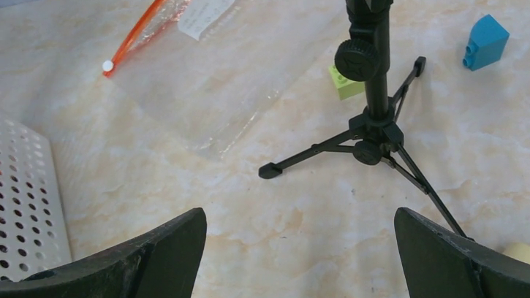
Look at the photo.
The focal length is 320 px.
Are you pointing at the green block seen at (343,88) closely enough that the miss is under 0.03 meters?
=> no
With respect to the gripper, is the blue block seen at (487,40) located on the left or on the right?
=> right
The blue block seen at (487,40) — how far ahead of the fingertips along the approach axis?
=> roughly 0.19 meters
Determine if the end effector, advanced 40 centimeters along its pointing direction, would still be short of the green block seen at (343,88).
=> no
